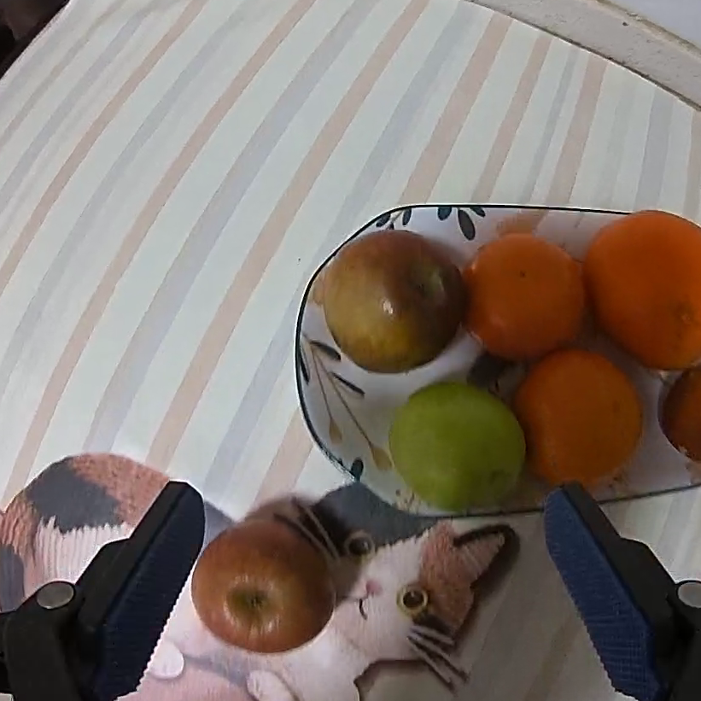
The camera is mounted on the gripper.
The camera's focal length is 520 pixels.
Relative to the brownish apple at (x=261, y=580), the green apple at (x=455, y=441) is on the right in the image.
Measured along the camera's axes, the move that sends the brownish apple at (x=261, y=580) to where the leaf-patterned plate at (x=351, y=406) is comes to 1.3 inches right, 2.5 inches up and 2.5 inches forward.
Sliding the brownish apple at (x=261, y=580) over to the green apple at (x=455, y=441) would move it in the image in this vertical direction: up.
